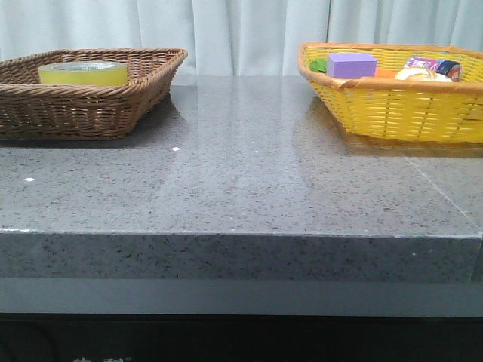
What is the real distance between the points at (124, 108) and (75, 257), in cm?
17.6
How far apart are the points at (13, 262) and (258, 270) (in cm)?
17.3
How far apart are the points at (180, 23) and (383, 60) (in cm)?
42.3
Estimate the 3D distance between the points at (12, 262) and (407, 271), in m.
0.278
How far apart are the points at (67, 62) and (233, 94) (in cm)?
35.4
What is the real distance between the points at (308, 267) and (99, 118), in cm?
26.7
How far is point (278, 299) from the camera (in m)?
0.296
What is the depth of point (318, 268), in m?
0.260
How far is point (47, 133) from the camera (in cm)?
41.0
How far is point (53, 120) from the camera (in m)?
0.395
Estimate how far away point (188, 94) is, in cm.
85.4
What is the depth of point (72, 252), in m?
0.259
